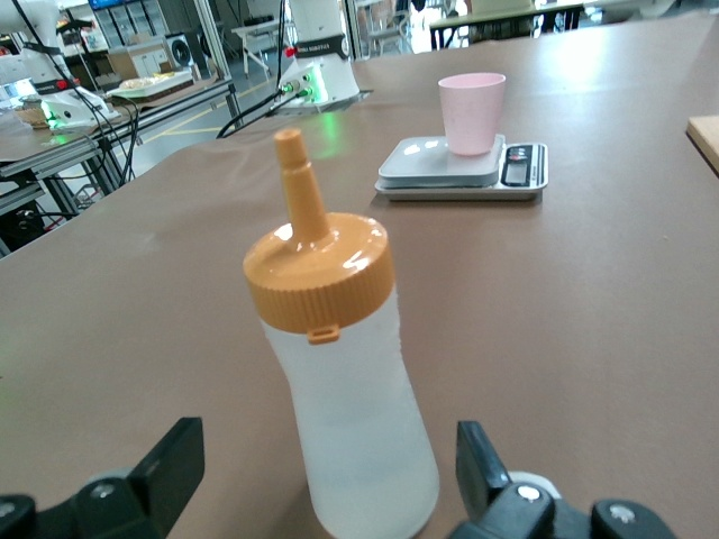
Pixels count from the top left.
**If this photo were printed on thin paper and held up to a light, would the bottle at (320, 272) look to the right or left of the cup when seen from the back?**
Right.

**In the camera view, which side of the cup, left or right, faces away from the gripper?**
Right.

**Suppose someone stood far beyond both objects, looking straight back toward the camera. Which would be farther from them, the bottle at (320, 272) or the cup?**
The bottle.

